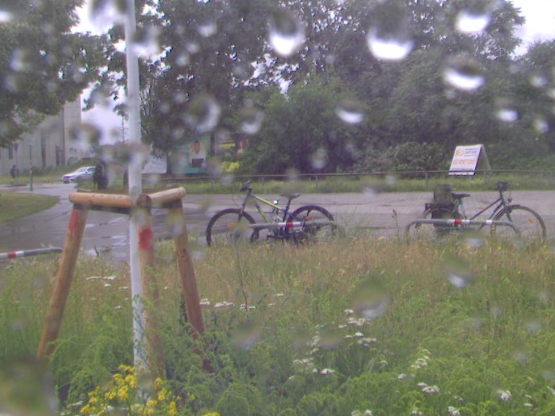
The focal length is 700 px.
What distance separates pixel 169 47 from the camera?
165 ft

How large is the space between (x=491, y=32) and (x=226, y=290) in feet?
134

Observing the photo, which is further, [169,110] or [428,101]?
[169,110]

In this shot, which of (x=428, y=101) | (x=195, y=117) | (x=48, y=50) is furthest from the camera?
(x=195, y=117)

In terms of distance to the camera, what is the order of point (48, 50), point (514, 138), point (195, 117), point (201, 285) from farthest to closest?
point (195, 117), point (514, 138), point (48, 50), point (201, 285)

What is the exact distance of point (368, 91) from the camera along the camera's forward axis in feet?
173

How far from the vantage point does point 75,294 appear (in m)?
6.52

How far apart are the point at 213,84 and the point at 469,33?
17.3 m

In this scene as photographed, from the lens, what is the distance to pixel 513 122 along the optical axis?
37.9 metres

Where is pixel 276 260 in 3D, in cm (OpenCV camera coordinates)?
(0, 55, 766)

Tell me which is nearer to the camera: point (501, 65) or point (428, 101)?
point (428, 101)

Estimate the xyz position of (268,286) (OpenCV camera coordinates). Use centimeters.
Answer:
(-8, 71, 675)

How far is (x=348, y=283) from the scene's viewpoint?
6491 mm

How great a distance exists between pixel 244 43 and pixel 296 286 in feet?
146

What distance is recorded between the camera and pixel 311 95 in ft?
133

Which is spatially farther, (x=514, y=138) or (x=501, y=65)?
(x=501, y=65)

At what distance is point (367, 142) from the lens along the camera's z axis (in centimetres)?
4307

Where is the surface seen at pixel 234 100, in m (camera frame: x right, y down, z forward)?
(-2.93, -7.31, 49.27)

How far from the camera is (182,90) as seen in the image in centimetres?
4904

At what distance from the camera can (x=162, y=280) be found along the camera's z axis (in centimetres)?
663

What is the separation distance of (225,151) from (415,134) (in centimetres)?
1159

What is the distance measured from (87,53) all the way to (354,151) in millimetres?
17111

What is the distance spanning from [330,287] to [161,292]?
1556mm
